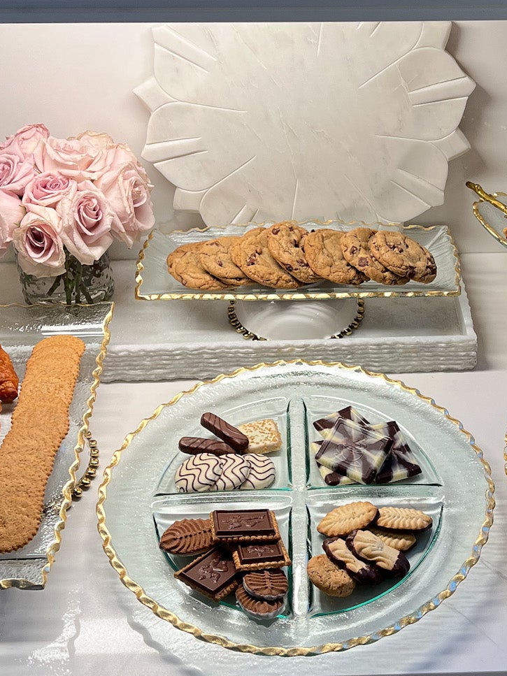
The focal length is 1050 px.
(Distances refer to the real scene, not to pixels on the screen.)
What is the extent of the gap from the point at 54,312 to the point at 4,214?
14 cm

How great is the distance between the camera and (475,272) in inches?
55.3

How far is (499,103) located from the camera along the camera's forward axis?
1301 millimetres

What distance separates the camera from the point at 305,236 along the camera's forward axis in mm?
1281

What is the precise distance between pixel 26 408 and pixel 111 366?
14 cm

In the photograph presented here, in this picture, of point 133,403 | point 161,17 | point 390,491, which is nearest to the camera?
point 161,17

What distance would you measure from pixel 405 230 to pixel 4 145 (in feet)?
1.67

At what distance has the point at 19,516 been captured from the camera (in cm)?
102

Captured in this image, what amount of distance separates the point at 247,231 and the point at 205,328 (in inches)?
5.3

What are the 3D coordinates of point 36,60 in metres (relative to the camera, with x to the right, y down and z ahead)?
(-0.26, -0.34, 1.30)

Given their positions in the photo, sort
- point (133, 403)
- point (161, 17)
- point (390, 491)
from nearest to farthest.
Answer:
point (161, 17), point (390, 491), point (133, 403)

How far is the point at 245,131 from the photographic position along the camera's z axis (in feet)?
4.32

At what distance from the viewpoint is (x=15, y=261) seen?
1369 millimetres

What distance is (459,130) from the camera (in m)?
1.32

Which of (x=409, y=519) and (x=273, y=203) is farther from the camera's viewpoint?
(x=273, y=203)

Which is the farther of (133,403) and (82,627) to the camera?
(133,403)

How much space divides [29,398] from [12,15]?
1.37ft

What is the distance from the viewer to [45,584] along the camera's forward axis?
3.31 ft

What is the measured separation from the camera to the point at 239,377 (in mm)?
1219

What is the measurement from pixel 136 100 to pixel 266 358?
0.37m

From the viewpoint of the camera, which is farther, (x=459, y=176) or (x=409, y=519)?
(x=459, y=176)

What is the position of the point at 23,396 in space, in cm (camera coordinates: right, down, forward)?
(-24, 6, 116)

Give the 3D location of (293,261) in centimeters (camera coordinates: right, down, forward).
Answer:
(5, -9, 125)
